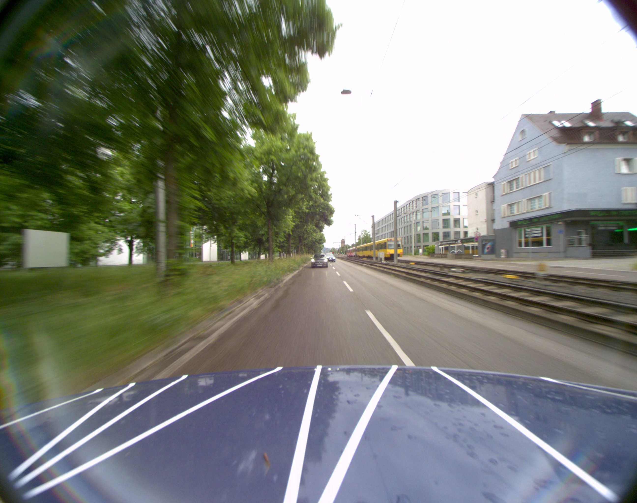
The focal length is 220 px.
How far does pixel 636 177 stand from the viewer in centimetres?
2279

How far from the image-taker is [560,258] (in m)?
23.0

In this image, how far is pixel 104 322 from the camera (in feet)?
10.9

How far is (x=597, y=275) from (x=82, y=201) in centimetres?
2570

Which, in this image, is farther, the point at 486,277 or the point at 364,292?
the point at 486,277

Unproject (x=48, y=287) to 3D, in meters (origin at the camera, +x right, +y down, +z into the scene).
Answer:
(-8.15, 1.01, 6.71)

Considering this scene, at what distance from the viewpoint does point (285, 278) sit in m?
13.6

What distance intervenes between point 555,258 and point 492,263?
6.69 metres

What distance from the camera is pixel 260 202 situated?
46.5 feet

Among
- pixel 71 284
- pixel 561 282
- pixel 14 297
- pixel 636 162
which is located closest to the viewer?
pixel 14 297

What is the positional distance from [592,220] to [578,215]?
299cm

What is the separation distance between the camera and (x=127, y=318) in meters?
3.41

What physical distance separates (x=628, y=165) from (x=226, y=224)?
40237 millimetres

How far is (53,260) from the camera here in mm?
12735

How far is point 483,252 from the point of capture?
28508 mm

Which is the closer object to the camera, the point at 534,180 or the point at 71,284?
the point at 71,284

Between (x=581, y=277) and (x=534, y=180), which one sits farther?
(x=534, y=180)

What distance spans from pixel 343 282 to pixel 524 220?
28.4m

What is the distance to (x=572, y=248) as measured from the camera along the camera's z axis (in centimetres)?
2216

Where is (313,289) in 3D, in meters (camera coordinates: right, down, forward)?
(-0.27, 1.61, 10.10)

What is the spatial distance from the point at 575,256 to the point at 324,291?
2783cm

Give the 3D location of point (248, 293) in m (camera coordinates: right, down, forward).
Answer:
(-2.38, 1.30, 7.44)

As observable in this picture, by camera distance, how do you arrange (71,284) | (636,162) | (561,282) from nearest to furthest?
(71,284)
(561,282)
(636,162)
